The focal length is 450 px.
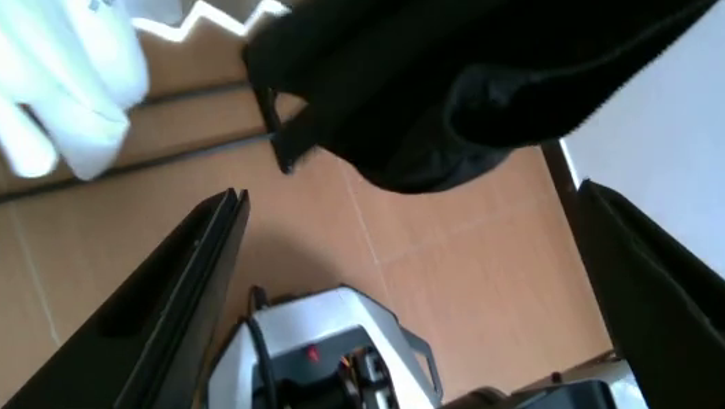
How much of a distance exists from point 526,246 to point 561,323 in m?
0.308

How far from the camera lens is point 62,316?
107.6cm

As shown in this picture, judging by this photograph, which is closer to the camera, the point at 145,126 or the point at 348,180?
the point at 145,126

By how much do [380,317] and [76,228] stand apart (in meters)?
0.779

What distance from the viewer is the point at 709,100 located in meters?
1.198

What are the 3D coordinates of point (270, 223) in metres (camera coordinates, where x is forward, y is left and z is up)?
(1.294, 0.260, -0.053)

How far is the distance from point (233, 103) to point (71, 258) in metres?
0.581

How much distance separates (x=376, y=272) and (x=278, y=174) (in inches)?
16.26

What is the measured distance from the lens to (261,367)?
3.160 ft

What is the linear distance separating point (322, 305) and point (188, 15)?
911 millimetres

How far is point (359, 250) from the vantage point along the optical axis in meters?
1.374

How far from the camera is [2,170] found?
108.6 cm

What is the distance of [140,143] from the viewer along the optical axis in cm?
120.7

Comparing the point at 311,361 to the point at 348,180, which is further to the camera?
the point at 348,180

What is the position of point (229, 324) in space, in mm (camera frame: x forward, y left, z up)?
(1198, 352, -319)

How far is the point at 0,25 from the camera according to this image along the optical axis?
1.125 ft

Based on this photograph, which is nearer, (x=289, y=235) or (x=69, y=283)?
(x=69, y=283)

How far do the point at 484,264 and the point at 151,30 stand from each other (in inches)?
48.92

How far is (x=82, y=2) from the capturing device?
55.6cm

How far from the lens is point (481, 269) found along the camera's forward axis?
1.522m

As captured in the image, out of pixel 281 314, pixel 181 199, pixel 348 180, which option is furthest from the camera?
pixel 348 180

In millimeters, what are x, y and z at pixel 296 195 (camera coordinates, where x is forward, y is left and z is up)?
(1337, 192, 26)

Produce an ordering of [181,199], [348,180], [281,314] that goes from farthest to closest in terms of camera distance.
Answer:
[348,180]
[181,199]
[281,314]
